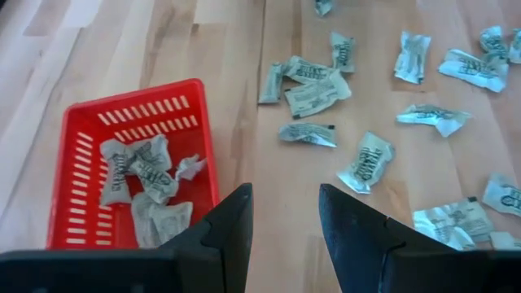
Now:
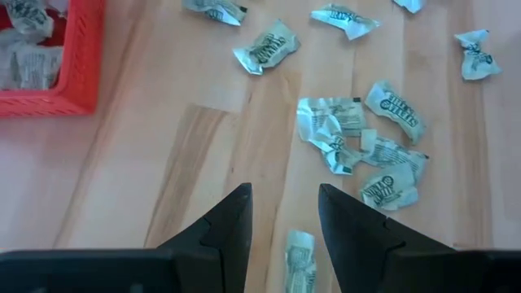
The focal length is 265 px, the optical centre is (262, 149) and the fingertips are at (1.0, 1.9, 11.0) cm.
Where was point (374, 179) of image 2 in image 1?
out of view
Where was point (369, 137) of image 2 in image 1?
[504, 242]
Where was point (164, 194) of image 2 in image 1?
out of view
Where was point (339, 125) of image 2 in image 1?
[468, 236]
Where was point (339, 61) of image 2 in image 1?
[439, 160]
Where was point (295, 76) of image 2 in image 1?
[400, 185]
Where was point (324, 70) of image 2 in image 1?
[427, 173]
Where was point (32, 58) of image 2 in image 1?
[168, 222]
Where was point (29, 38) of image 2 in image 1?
[159, 200]
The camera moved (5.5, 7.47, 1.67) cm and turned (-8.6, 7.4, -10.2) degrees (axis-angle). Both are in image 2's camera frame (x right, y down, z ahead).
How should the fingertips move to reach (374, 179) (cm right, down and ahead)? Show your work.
In image 1: out of view, so can't triangulate
Depth by eye: about 19.9 cm
Right of the camera = (x - centre x) * depth / focal length = (374 - 262) * 19.9 / 265 = 8.4 cm
Down from the camera = (y - centre y) * depth / focal length = (179 - 149) * 19.9 / 265 = 2.3 cm
Offset = (right, down, depth) - fingertips = (8.4, 2.3, 19.9) - (1.0, 1.9, 11.0) = (7.4, 0.4, 8.9) cm
Between the fingers? no
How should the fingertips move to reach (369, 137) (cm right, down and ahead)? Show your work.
In image 1: (504, 242)
Lens distortion: small
With the camera's turn undone = (504, 242) rotated by (8.6, -7.4, 10.2) degrees = (425, 225)
Parallax in y = 225 - 137 = 88 px
Pixels from centre = 225 - 149 = 76 px
Depth = (focal length * move down - pixels from centre * move ahead) / parallax = (265 * 7.47 - 76 * 1.67) / 88 = (1979.55 - 126.92) / 88 = 1852.63 / 88 = 21.1 cm
Right of the camera = (x - centre x) * depth / focal length = (369 - 262) * 21.1 / 265 = 8.5 cm
Down from the camera = (y - centre y) * depth / focal length = (137 - 149) * 21.1 / 265 = -1.0 cm
Offset = (right, down, depth) - fingertips = (8.5, -1.0, 21.1) - (1.0, 1.9, 11.0) = (7.5, -2.9, 10.1) cm
Between the fingers? no
